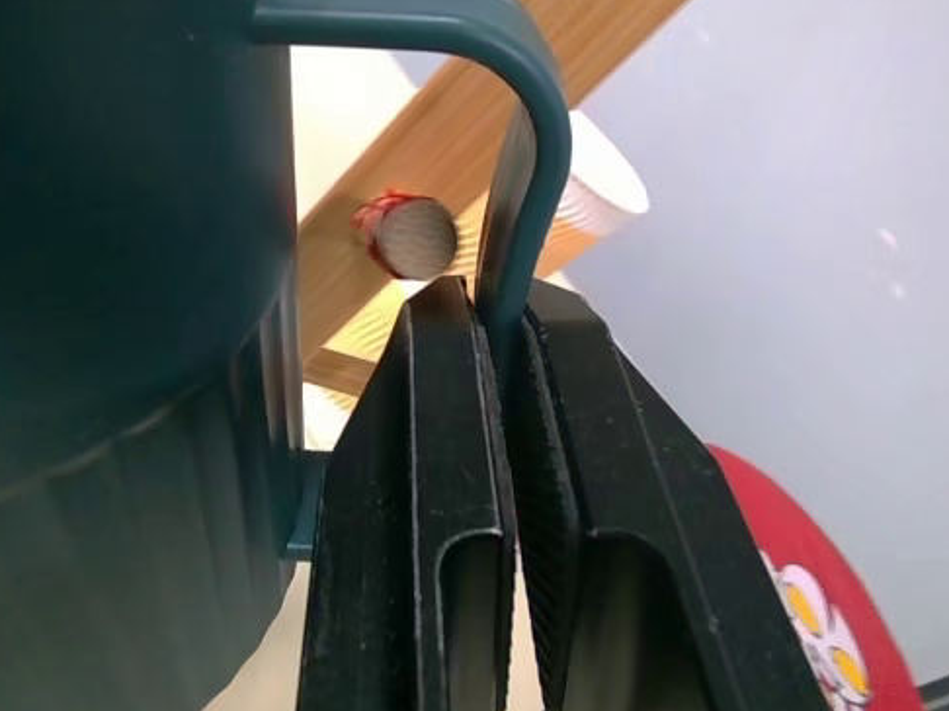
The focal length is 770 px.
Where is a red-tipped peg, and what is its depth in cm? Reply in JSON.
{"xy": [401, 237], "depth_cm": 15.1}
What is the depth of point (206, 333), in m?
0.077
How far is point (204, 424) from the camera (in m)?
0.082
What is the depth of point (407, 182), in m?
0.156
